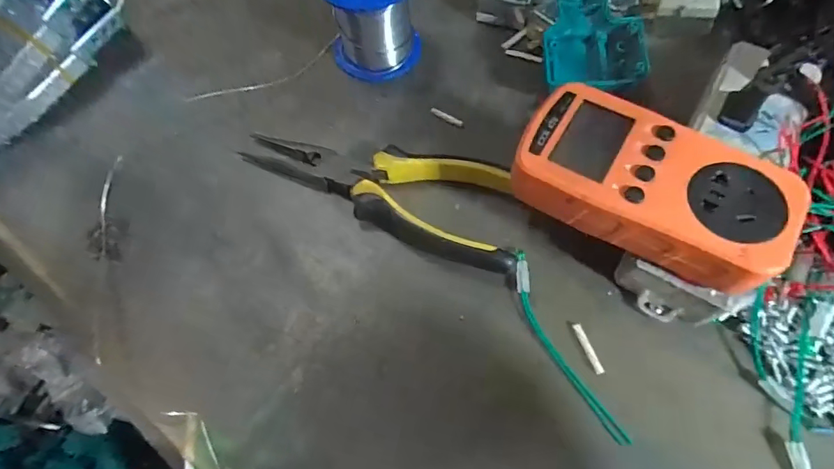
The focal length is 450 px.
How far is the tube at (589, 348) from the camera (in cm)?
24.1
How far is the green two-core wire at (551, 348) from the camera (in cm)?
24.3
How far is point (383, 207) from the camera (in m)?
0.263
